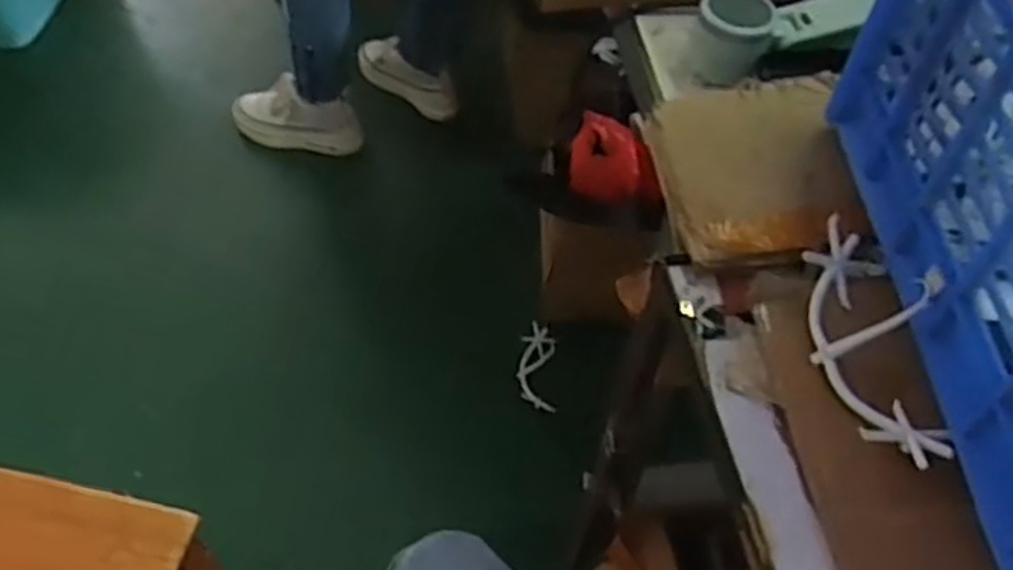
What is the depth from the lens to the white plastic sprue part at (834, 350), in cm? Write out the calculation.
Edge pixels: (834, 214), (927, 468)
Real size parallel to the image plane: about 15.8 cm
Size in the image = sqrt((927 - 834)^2 + (468 - 214)^2) = 270 px
Focal length: about 880 px
Depth = focal length * real size / size in the image = 880 * 15.8 / 270 = 51.5 cm
